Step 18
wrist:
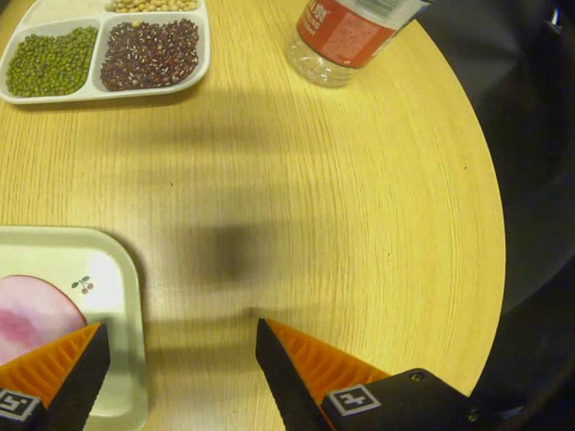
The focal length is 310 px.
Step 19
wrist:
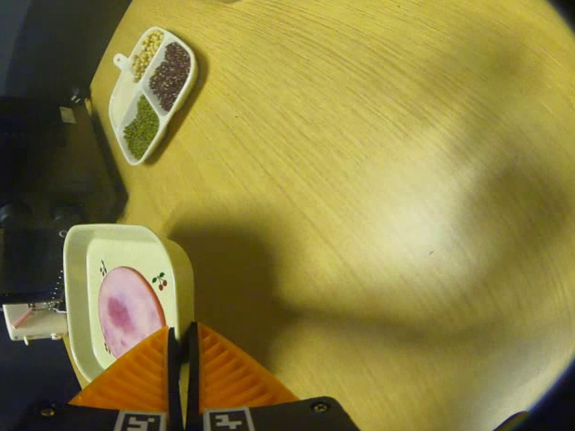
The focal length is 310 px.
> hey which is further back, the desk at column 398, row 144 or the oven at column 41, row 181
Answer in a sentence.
The oven is further away.
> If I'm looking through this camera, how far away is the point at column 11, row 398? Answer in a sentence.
I'd say 25.6 inches.
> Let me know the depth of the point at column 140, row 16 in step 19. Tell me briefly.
Looks like 12.2 inches.
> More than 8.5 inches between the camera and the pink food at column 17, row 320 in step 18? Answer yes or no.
No
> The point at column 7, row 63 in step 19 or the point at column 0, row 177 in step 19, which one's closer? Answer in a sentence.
That would be the point at column 0, row 177 in step 19.
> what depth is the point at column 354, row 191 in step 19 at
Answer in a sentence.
I'd estimate 6.8 inches.
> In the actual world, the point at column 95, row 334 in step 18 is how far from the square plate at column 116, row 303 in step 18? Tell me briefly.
Looks like 1.1 inches.
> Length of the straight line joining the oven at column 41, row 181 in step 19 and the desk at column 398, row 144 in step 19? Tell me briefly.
Estimated: 13.4 inches.
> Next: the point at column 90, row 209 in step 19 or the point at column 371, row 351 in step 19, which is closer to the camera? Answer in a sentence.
The point at column 371, row 351 in step 19 is closer.
